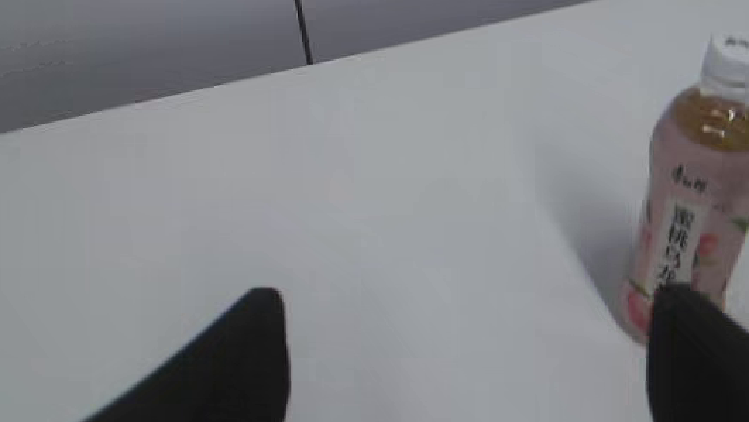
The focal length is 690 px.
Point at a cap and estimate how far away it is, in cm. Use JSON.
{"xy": [738, 59], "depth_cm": 32.8}
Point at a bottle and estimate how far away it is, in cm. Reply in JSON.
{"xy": [713, 151], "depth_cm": 34.7}
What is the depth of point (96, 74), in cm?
74.3
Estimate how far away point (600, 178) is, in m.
0.573
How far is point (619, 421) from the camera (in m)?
0.418
